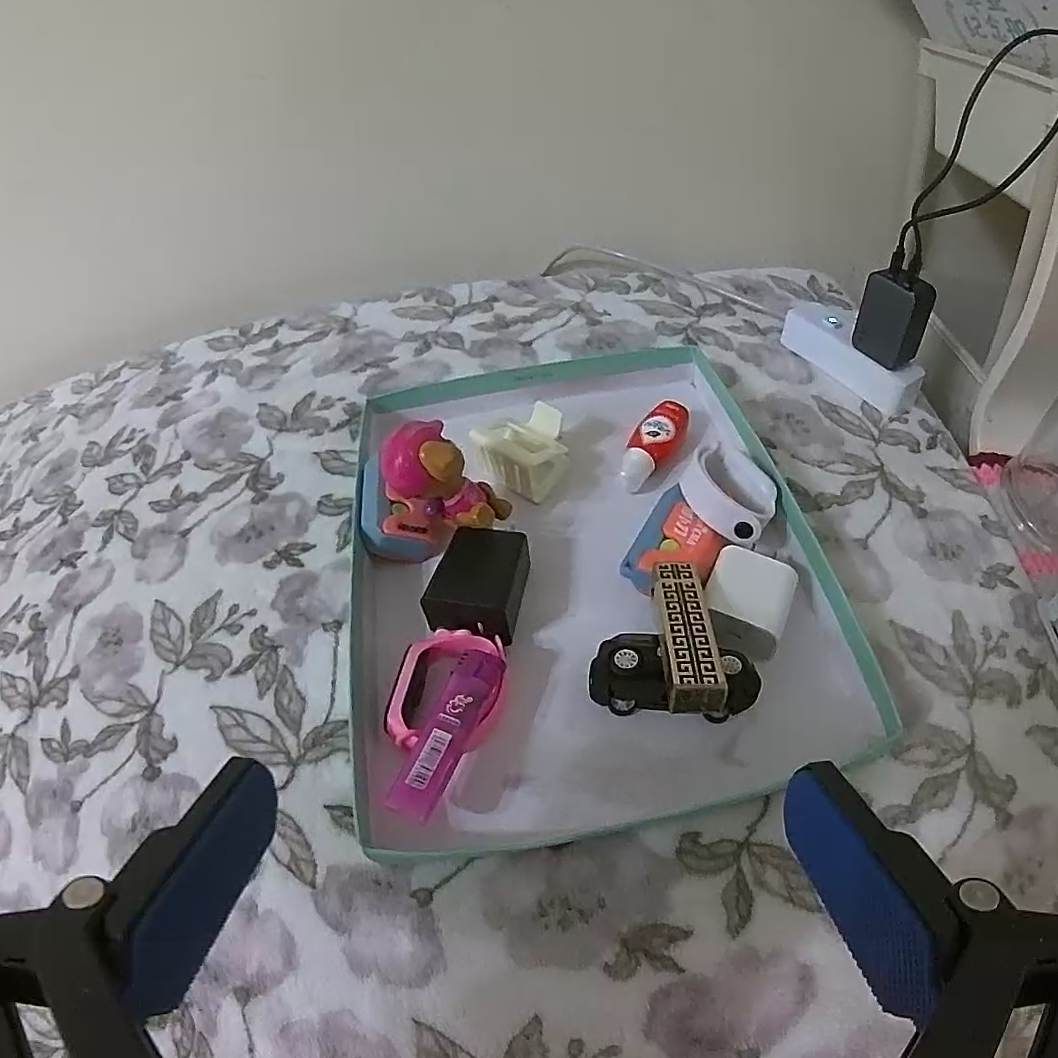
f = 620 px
Measured against the black toy car, does the black adapter sit left or right in the frame?
Answer:
right
Would the black cube @ (480, 584) be too wide for fingers opened to 20mm?
Answer:
yes
On the image's horizontal axis, does the cream toy basket @ (524, 452) fall left or right of the teal-rimmed tray @ (843, 622)?
Answer:
left
The pink watch stays put; if you carried the white charger cube @ (755, 598) there, would you move it right or left across the image?
Answer:
left
From the camera's view, compared with the black adapter, is the red-and-white tube right or left?
Answer:
left
